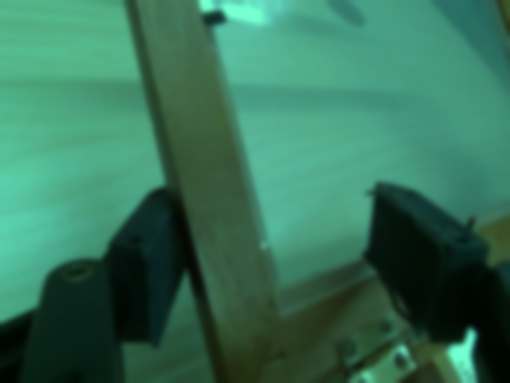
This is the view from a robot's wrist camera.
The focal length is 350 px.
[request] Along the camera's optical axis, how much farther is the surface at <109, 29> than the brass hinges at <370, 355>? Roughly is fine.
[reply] 100 mm
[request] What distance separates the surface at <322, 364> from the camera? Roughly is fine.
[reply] 76 mm
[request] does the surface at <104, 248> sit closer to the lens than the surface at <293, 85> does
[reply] yes
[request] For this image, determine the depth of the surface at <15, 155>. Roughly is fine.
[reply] 127 mm
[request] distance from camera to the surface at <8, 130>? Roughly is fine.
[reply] 131 mm
